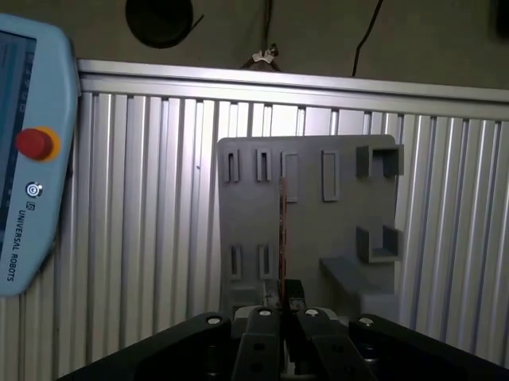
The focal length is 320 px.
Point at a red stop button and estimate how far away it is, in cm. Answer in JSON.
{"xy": [34, 143], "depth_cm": 30.8}
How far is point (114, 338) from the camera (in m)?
0.374
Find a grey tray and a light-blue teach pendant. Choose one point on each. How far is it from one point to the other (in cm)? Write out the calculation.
Grey tray: at (247, 223), depth ≈ 36.3 cm
Light-blue teach pendant: at (28, 159), depth ≈ 32.5 cm
Gap in the image plane ≈ 23.9 cm
Depth gap = 36.3 − 32.5 = 3.8 cm
Straight-line distance = √(gap in the image plane² + depth gap²) = √(23.9² + 3.8²) = 24.2 cm
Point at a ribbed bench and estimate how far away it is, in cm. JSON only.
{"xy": [144, 199], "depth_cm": 36.6}
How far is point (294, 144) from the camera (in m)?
0.358
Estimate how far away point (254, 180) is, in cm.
35.9
